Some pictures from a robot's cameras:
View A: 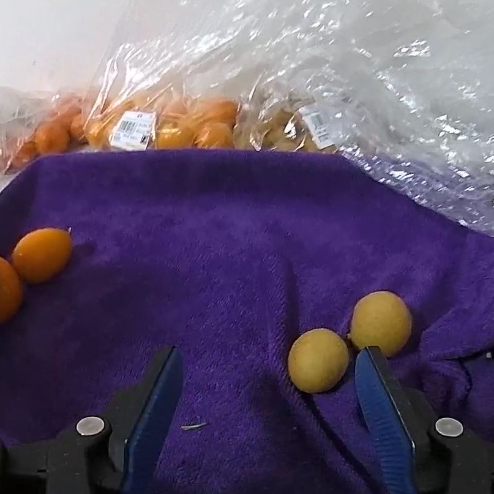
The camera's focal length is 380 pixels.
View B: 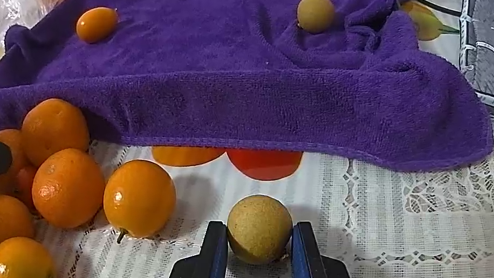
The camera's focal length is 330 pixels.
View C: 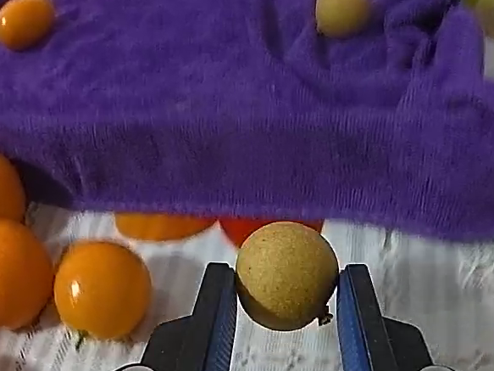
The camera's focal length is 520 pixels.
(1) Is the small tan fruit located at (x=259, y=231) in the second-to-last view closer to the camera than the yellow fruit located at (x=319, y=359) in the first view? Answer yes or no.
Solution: yes
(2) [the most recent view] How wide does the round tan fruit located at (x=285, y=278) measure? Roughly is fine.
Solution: approximately 2 cm
